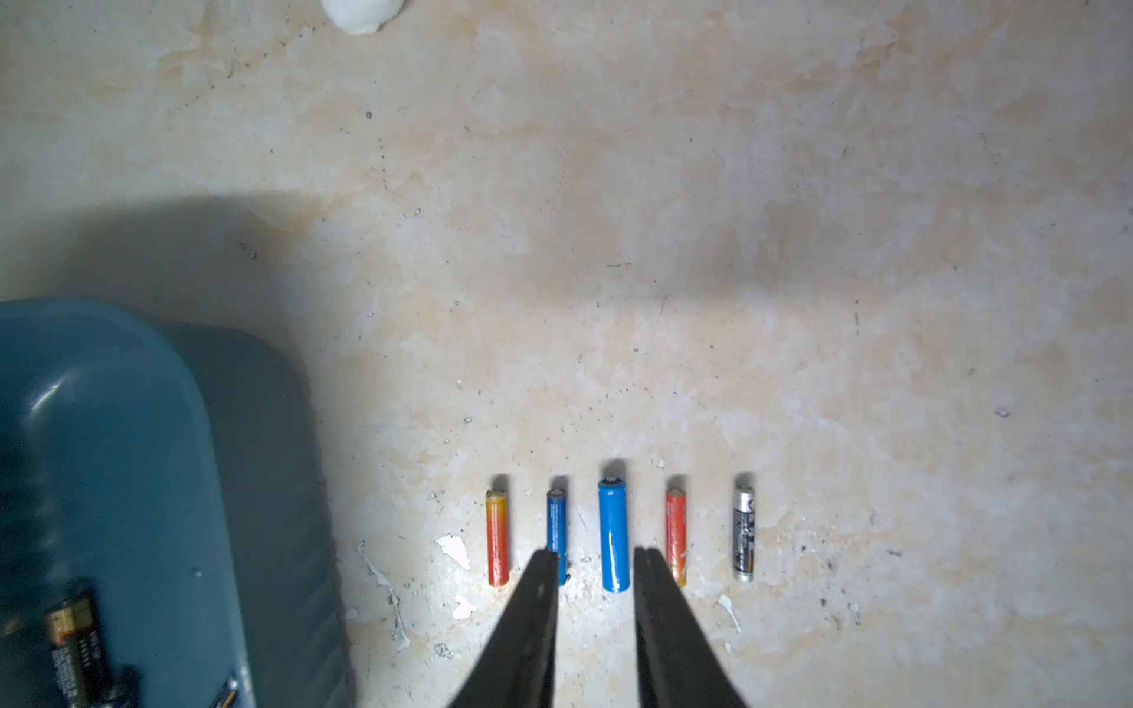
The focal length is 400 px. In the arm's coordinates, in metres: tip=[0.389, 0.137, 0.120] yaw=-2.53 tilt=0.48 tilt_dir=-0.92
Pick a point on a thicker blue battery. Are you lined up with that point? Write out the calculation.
Thicker blue battery: pixel (611, 488)
Going straight down, the gripper lands at: (582, 457)
Error right in the image ≈ 0.014 m
Error up in the image ≈ -0.011 m
Image right, in the arm's axes = (cos(yaw), sin(yaw)) = (cos(-2.53), sin(-2.53)) = (-0.819, -0.574)
Image up, in the arm's axes = (-sin(yaw), cos(yaw)) = (0.574, -0.819)
Move = error right × image right + error up × image up = 0.014 × (-0.819, -0.574) + (-0.011) × (0.574, -0.819) = (-0.018, 0.001) m
Goal = tip + move = (0.389, 0.137) + (-0.018, 0.001) = (0.371, 0.138) m
Length of the move = √((-0.018)² + 0.001²) = 0.018 m
Lined up (within 0.02 m)? 0.018 < 0.02, so yes
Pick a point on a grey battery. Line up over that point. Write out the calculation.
Grey battery: pixel (745, 495)
Going straight down, the gripper lands at: (582, 457)
Error right in the image ≈ 0.080 m
Error up in the image ≈ -0.016 m
Image right, in the arm's axes = (cos(yaw), sin(yaw)) = (cos(-2.53), sin(-2.53)) = (-0.819, -0.574)
Image up, in the arm's axes = (-sin(yaw), cos(yaw)) = (0.574, -0.819)
Move = error right × image right + error up × image up = 0.080 × (-0.819, -0.574) + (-0.016) × (0.574, -0.819) = (-0.075, -0.033) m
Goal = tip + move = (0.389, 0.137) + (-0.075, -0.033) = (0.314, 0.104) m
Length of the move = √((-0.075)² + (-0.033)²) = 0.082 m
Lined up to begin with (within 0.02 m)? 0.082 ≥ 0.02, so no
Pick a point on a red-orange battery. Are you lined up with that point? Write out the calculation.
Red-orange battery: pixel (493, 500)
Going straight down, the gripper lands at: (582, 457)
Error right in the image ≈ -0.043 m
Error up in the image ≈ -0.018 m
Image right, in the arm's axes = (cos(yaw), sin(yaw)) = (cos(-2.53), sin(-2.53)) = (-0.819, -0.574)
Image up, in the arm's axes = (-sin(yaw), cos(yaw)) = (0.574, -0.819)
Move = error right × image right + error up × image up = -0.043 × (-0.819, -0.574) + (-0.018) × (0.574, -0.819) = (0.025, 0.039) m
Goal = tip + move = (0.389, 0.137) + (0.025, 0.039) = (0.414, 0.176) m
Length of the move = √(0.025² + 0.039²) = 0.046 m
Lined up (within 0.02 m)? 0.046 ≥ 0.02, so no
